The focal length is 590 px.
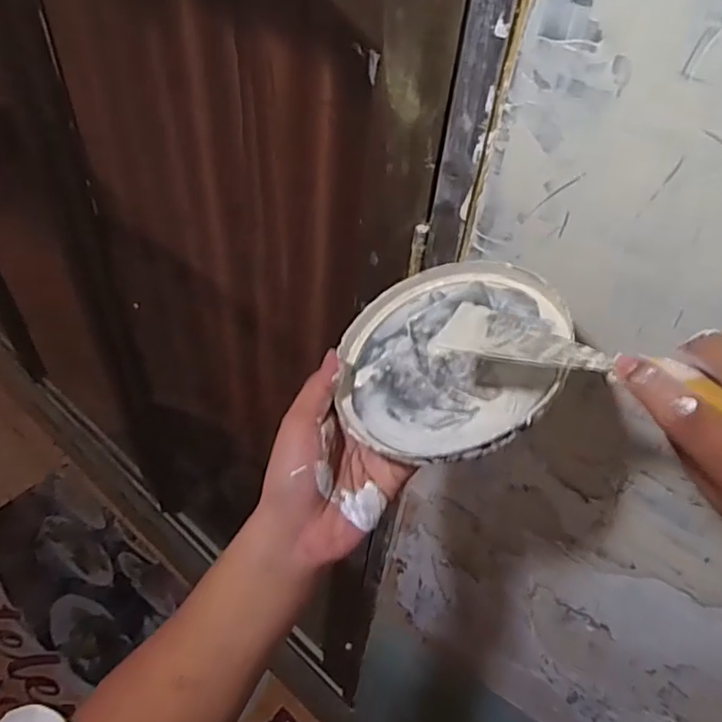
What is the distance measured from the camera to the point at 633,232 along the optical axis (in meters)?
0.377

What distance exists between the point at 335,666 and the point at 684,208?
4.443 feet

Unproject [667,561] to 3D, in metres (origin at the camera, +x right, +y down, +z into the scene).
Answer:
(0.262, 0.171, 0.506)

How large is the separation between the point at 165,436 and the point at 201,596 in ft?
4.033

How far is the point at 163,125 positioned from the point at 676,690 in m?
1.128

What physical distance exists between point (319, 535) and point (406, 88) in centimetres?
32.7

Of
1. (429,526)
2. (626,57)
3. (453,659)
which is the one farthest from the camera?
(453,659)

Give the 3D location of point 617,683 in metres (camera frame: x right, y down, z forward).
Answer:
(0.280, 0.352, 0.644)

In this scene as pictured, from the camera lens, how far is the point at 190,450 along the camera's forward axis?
159.3 cm

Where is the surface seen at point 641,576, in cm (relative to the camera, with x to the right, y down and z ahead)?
(25.3, 19.4, 53.4)

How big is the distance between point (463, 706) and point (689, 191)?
95.7cm

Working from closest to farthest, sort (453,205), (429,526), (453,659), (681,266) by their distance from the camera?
(681,266), (453,205), (429,526), (453,659)

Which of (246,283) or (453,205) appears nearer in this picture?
(453,205)

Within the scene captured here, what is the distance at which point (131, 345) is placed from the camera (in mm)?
1298

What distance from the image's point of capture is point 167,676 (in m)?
0.372

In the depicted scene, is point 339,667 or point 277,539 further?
point 339,667

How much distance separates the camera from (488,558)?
689mm

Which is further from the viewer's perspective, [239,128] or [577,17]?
[239,128]

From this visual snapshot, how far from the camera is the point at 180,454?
1.596m

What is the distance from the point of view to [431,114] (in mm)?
439

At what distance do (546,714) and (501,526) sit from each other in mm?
338

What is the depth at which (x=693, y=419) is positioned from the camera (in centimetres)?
25.7

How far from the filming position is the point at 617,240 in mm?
387
